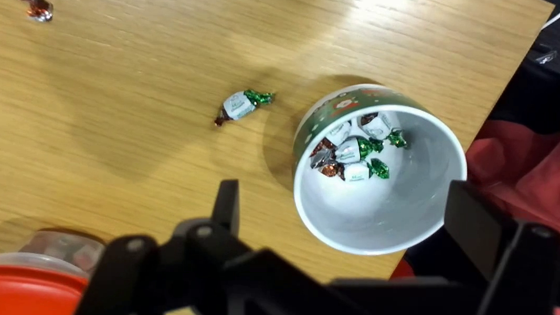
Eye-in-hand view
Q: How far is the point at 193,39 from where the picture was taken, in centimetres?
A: Looks like 30.4 centimetres.
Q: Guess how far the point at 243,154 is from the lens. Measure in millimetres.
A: About 349 millimetres from the camera.
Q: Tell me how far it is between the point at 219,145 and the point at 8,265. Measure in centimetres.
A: ~20.2 centimetres
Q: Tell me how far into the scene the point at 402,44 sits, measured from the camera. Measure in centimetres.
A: It's 31.3 centimetres away.
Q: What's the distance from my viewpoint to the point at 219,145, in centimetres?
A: The point at 219,145 sits about 34.4 centimetres away.
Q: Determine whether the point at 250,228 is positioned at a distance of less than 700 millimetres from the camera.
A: yes
